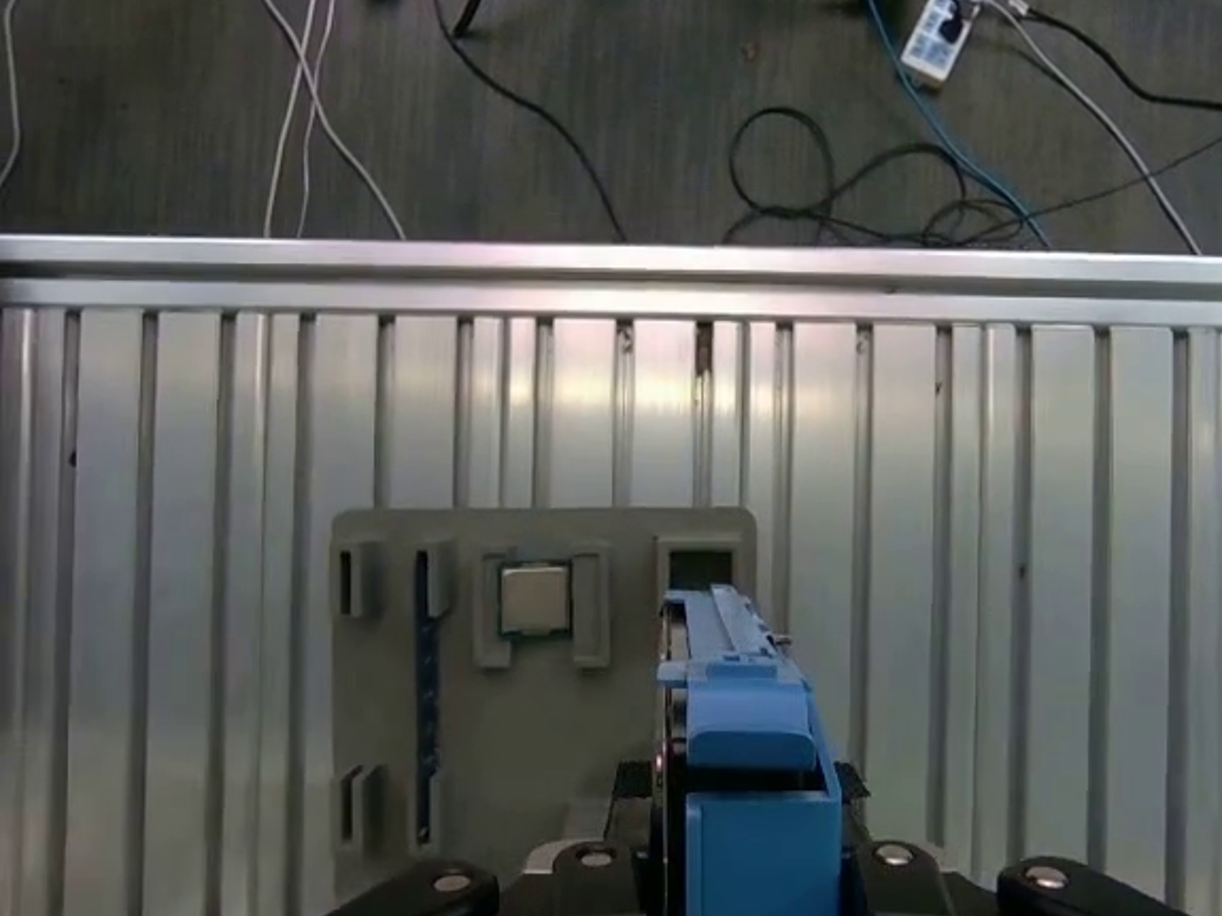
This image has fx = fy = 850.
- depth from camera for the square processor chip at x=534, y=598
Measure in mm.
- 402 millimetres
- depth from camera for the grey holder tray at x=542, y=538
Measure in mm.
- 410 millimetres
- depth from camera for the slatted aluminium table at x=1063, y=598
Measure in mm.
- 418 millimetres
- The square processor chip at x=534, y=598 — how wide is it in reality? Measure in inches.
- 1.3 inches
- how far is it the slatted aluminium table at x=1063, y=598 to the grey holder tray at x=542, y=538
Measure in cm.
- 26.0 centimetres
